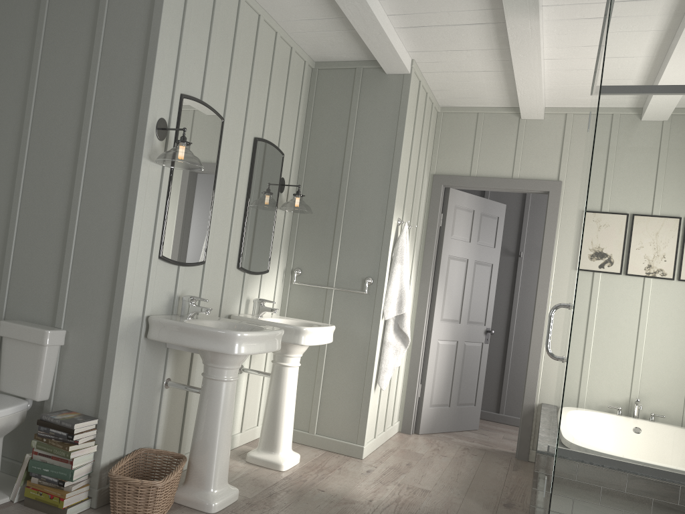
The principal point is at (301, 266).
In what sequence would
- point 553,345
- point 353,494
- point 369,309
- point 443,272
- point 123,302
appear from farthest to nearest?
point 443,272 → point 553,345 → point 369,309 → point 353,494 → point 123,302

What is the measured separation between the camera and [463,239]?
5170 mm

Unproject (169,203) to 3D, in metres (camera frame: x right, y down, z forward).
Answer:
(-0.66, -0.31, 2.97)

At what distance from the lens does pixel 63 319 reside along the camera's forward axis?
2.88 m

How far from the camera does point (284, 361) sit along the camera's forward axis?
368 centimetres

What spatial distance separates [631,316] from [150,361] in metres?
2.16

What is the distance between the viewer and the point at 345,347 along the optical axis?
416 cm

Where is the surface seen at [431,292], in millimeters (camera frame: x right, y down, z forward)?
(1112, 226, 5034)

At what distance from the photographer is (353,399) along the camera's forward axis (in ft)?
13.5

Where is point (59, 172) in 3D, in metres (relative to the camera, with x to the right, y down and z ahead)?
(-1.21, -0.47, 2.97)

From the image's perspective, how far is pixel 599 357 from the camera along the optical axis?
6.20ft

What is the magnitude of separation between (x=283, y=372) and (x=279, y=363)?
61mm

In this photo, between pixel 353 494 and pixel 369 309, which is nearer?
pixel 353 494

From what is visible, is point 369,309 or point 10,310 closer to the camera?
point 10,310

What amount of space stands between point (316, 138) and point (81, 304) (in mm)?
2218

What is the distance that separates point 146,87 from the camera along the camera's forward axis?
2776 millimetres

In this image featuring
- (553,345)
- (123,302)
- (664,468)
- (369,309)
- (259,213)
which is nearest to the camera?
(664,468)

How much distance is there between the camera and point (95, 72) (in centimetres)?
290

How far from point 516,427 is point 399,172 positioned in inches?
123

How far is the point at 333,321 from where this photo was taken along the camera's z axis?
4213 mm

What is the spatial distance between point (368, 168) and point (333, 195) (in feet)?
1.05

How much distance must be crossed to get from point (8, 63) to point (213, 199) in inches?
51.0

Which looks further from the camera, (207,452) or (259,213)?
(259,213)
